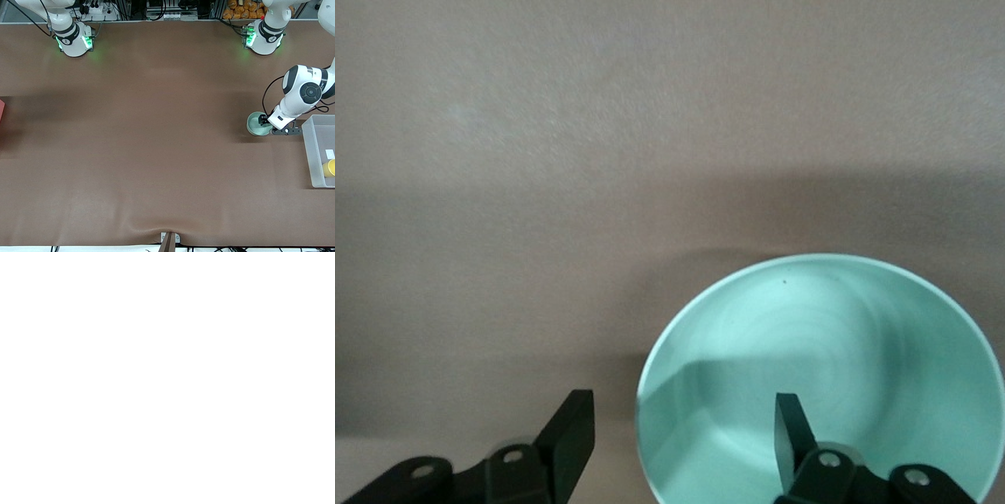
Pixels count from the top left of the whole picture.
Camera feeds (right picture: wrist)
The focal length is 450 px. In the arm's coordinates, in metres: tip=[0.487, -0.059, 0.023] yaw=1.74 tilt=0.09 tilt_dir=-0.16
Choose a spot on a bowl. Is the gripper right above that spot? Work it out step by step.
Bowl: pixel (837, 371)
Going straight down, the gripper lands at: (687, 408)
Offset right in the picture: about 0.062 m
Offset up in the picture: about 0.010 m
Picture right, in the arm's axes = (cos(yaw), sin(yaw)) = (cos(1.74), sin(1.74)) = (-0.168, 0.986)
Picture up, in the arm's axes = (-sin(yaw), cos(yaw)) = (-0.986, -0.168)
Move = offset right * picture right + offset up * picture up = 0.062 * (-0.168, 0.986) + 0.010 * (-0.986, -0.168) = (-0.020, 0.059) m
Goal = tip + move = (0.487, -0.059) + (-0.020, 0.059) = (0.467, 0.000) m
Distance to move = sqrt((-0.020)^2 + 0.059^2) = 0.062 m
Lined up (within 0.02 m)? 0.062 >= 0.02, so no
